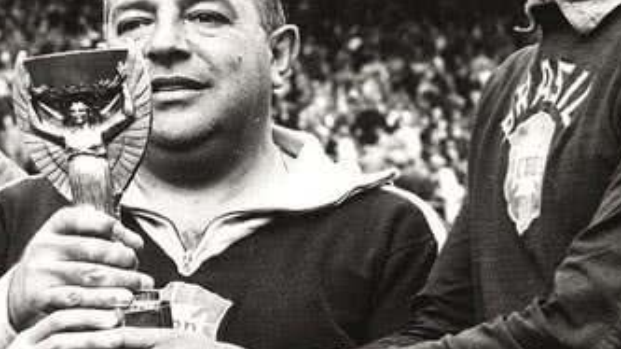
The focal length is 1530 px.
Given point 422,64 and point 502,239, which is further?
point 422,64

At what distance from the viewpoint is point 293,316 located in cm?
226

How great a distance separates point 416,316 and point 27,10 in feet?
20.0

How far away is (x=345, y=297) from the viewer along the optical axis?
2.29 metres

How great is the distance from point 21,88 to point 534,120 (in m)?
0.70

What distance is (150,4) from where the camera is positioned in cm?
237

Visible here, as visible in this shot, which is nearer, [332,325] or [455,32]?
[332,325]

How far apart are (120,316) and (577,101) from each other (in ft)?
2.16

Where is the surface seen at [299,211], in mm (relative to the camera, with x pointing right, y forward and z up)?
(-17, 2332, -56)

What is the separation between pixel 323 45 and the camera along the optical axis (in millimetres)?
9048

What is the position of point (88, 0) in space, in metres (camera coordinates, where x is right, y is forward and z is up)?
(-1.16, 7.91, 0.90)

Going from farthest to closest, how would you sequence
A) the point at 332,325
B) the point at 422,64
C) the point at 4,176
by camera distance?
the point at 422,64
the point at 4,176
the point at 332,325

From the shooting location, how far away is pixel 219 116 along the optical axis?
93.0 inches

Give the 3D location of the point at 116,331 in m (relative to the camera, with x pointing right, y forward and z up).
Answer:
(-0.25, 1.99, -0.20)

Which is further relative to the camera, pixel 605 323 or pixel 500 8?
pixel 500 8

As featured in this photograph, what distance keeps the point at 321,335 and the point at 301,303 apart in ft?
0.18

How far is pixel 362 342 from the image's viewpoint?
91.4 inches

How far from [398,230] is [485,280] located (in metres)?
0.23

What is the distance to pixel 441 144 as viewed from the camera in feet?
30.3

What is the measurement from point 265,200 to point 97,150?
387 millimetres

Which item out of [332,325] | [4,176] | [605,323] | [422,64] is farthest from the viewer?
[422,64]

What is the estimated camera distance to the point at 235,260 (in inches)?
90.7

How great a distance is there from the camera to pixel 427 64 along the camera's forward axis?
9.36 metres
